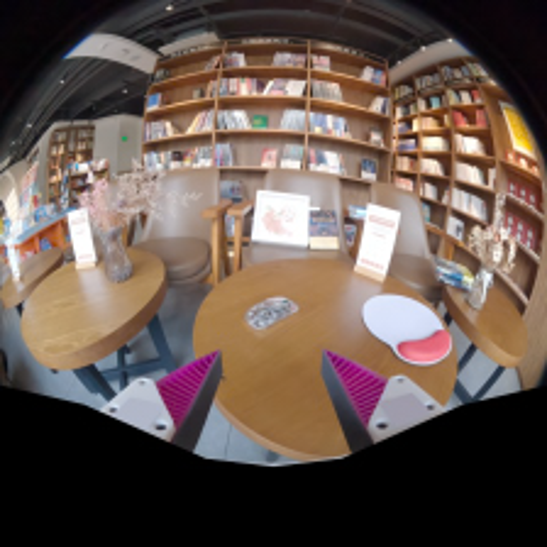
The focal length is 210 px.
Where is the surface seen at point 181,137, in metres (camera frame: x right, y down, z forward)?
(-0.948, -1.392, 1.730)

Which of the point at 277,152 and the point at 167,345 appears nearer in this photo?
the point at 167,345

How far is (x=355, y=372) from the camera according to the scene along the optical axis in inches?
4.56

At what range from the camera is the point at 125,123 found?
359.8 centimetres

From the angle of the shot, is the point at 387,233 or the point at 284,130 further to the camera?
the point at 284,130

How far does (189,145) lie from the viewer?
1920 millimetres

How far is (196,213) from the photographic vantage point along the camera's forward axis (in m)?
1.17

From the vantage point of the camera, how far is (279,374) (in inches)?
12.08

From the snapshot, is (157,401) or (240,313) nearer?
(157,401)

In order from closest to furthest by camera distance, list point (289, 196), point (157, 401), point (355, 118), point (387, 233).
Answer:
point (157, 401)
point (387, 233)
point (289, 196)
point (355, 118)

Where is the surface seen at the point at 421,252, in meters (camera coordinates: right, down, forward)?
(0.984, -0.133, 1.172)

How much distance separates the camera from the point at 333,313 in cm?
45.8

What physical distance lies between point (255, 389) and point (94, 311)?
42.3cm

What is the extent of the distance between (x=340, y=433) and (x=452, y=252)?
1348 millimetres

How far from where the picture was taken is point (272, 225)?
1118 millimetres

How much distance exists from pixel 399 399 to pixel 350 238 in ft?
7.14

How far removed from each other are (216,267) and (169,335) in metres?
0.49

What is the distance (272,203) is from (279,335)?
88.1cm

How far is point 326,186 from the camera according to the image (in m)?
1.15

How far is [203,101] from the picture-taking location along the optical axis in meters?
1.49

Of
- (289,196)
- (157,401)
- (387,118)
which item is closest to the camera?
(157,401)

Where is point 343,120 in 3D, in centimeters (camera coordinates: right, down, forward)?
(66.5, -145.4, 157.9)

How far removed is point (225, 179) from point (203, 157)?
37.5 centimetres
